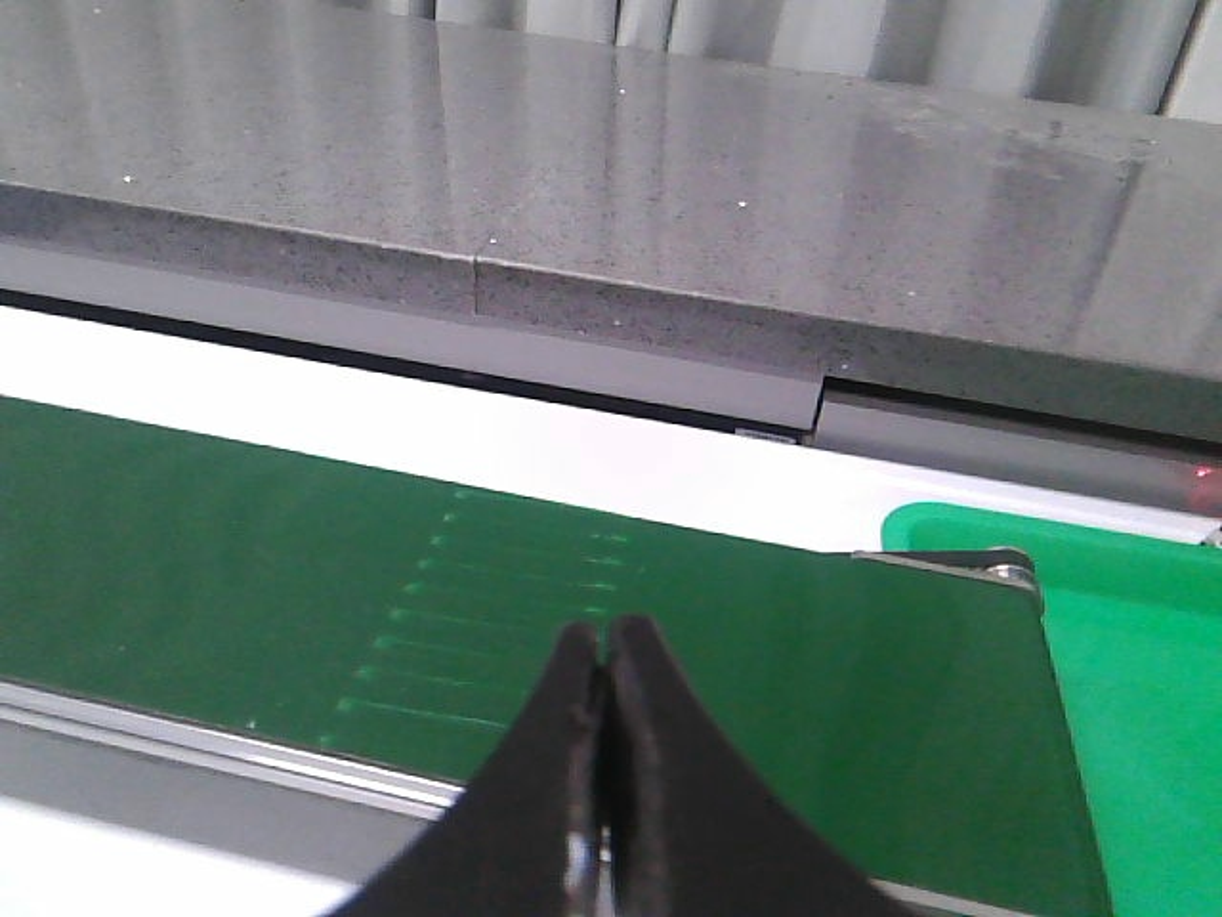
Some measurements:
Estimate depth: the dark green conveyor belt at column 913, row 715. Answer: 33.8 centimeters
